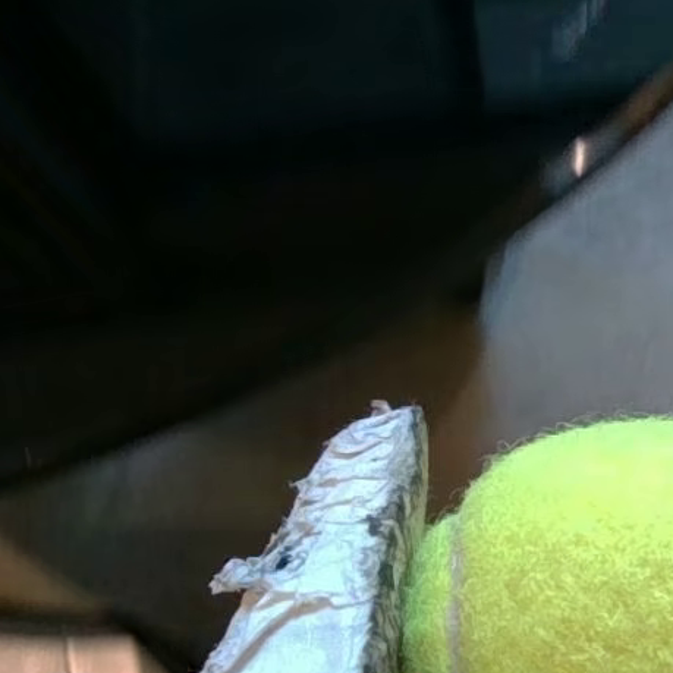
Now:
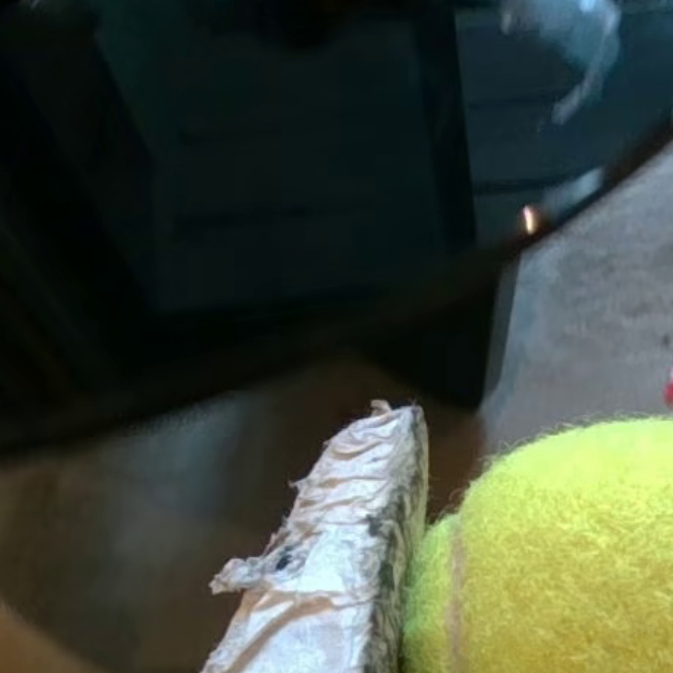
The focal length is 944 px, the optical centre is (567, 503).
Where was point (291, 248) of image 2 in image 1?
[230, 227]
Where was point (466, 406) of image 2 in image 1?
[467, 306]
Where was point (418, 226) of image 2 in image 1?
[387, 196]
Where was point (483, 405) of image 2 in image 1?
[483, 306]
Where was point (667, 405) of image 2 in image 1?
out of view
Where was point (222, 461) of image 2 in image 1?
hidden
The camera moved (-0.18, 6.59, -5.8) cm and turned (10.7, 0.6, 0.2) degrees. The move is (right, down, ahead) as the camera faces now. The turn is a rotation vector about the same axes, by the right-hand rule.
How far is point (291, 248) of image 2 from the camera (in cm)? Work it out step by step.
In image 1: (230, 227)
Lens distortion: small
With the camera's turn undone = (230, 227) rotated by (-10.7, -0.6, -0.2) degrees = (230, 411)
Disparity in y = 411 - 248 = 163 px
Pixels from centre = 411 - 503 = -92 px
Depth = (focal length * move down - pixels from centre * move ahead) / disparity = (944 * 6.59 - (-92) * (-5.8)) / 163 = (6220.96 - 533.6) / 163 = 5687.36 / 163 = 34.9 cm
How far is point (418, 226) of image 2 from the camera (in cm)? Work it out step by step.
In image 1: (387, 196)
Lens distortion: small
With the camera's turn undone = (387, 196) rotated by (-10.7, -0.6, -0.2) degrees = (384, 382)
Disparity in y = 382 - 226 = 156 px
Pixels from centre = 382 - 503 = -121 px
Depth = (focal length * move down - pixels from centre * move ahead) / disparity = (944 * 6.59 - (-121) * (-5.8)) / 156 = (6220.96 - 701.8) / 156 = 5519.16 / 156 = 35.4 cm
